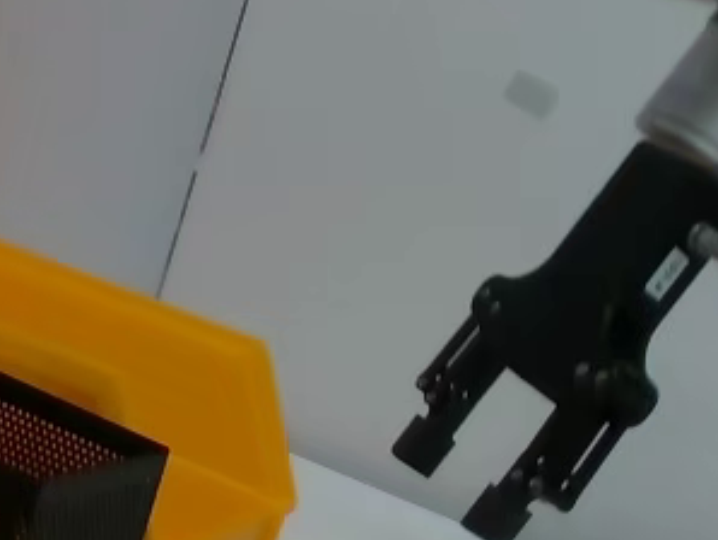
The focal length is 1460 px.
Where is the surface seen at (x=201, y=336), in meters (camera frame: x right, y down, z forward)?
(-0.067, 0.028, 0.625)

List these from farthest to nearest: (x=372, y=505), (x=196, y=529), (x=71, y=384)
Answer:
(x=372, y=505) → (x=196, y=529) → (x=71, y=384)

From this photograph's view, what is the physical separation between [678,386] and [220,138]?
0.339m

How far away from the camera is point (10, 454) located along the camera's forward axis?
1.585 ft

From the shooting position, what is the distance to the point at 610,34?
89.8 centimetres

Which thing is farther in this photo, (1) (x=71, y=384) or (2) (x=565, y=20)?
(2) (x=565, y=20)

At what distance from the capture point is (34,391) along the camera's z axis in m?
0.482

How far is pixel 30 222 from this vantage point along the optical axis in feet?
2.684

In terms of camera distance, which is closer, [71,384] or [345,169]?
[71,384]

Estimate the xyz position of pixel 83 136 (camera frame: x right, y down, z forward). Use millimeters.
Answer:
(-157, -76, 840)

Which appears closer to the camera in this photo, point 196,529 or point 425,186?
point 196,529

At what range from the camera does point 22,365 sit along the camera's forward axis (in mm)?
505

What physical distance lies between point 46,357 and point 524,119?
482mm

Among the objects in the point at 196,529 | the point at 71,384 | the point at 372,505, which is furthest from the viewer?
the point at 372,505

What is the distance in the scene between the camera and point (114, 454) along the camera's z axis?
47.2cm

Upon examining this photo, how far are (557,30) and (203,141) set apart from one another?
248 mm

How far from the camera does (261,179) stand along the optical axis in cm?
97.2

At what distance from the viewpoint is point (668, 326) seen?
0.891 m

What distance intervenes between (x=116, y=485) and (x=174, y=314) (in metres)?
0.197

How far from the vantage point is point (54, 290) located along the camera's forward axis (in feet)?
2.129

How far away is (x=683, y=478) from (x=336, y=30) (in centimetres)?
35.8

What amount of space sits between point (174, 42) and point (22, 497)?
1.773 ft

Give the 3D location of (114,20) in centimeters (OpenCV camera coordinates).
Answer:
(-13.7, -14.0, 83.0)
